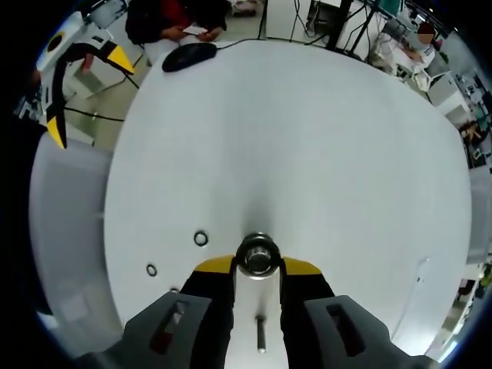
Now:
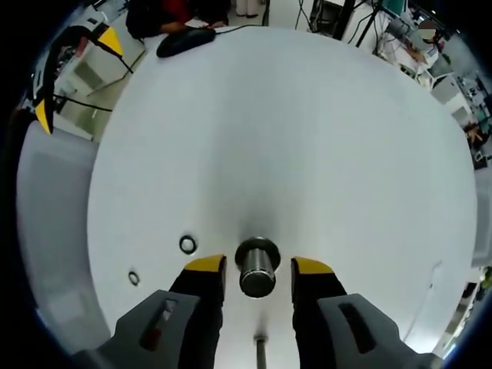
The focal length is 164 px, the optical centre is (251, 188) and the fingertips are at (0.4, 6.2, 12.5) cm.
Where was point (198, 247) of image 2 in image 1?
[209, 241]
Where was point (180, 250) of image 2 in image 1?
[194, 243]
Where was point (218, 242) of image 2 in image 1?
[225, 236]
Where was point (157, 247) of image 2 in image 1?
[174, 242]
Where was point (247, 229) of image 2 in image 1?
[250, 225]
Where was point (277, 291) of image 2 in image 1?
[273, 282]
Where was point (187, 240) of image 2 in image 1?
[200, 235]
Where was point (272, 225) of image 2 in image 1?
[271, 222]
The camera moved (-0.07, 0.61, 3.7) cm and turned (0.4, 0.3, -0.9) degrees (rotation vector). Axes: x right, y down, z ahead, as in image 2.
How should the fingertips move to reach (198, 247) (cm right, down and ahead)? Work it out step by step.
In image 1: (209, 241)
Lens distortion: small
Corrected for the turn = (209, 241) rotated by (-0.4, -0.3, 0.9) degrees = (207, 242)
Shift in x = 207 - 198 = 9 px, too small to triangulate
Depth ≈ 14.0 cm
Right of the camera ≈ -4.9 cm
Down from the camera ≈ 5.6 cm
From the fingertips = (right, down, depth) - fingertips = (-4.9, 5.6, 14.0) - (0.4, 6.2, 12.5) = (-5.3, -0.6, 1.5) cm
Would the fingertips close on that exact spot? no
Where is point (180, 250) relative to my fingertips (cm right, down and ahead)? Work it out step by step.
In image 1: (194, 243)
Lens distortion: too large to triangulate
Depth ≈ 14.0 cm
Right of the camera ≈ -6.9 cm
Down from the camera ≈ 6.1 cm
From the fingertips = (right, down, depth) - fingertips = (-6.9, 6.1, 14.0) - (0.4, 6.2, 12.5) = (-7.3, -0.1, 1.5) cm
Would the fingertips close on that exact spot? no
